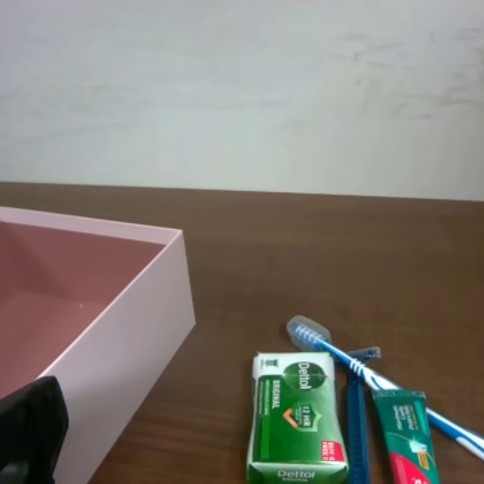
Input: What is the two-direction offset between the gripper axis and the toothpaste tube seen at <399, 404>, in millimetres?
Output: 80 millimetres right; 141 millimetres down.
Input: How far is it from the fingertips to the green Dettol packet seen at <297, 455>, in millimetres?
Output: 164 millimetres.
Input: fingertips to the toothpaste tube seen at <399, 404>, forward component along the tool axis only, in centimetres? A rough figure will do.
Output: 14 centimetres.
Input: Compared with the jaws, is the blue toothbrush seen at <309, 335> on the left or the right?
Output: Right.
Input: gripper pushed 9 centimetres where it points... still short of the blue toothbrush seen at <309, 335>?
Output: Yes.
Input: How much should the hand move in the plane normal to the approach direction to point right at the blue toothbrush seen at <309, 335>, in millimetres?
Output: 26 millimetres right; 134 millimetres down.
